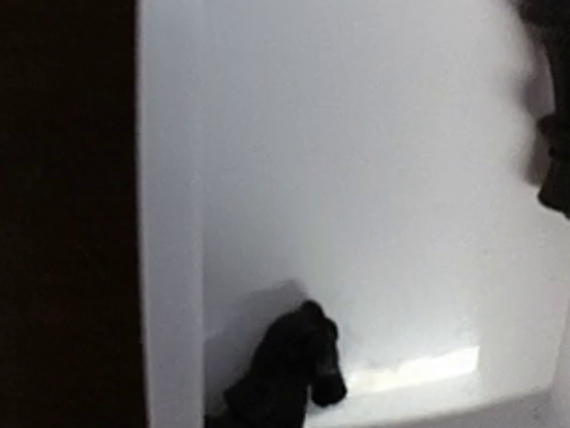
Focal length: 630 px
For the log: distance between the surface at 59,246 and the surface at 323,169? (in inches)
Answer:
Roughly 1.7 inches
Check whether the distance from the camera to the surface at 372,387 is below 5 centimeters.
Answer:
Nope
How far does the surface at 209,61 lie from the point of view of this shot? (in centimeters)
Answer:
Roughly 8.5 centimeters
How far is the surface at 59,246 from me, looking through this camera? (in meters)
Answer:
Roughly 0.094 meters
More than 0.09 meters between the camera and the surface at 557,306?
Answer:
Yep
